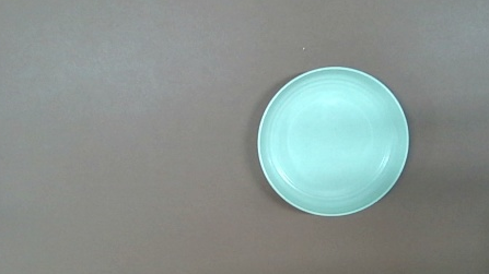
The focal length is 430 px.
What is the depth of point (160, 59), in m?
0.531
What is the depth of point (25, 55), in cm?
53.7
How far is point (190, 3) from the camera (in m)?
0.519
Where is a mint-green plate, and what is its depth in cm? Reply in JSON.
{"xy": [334, 129], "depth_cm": 53.3}
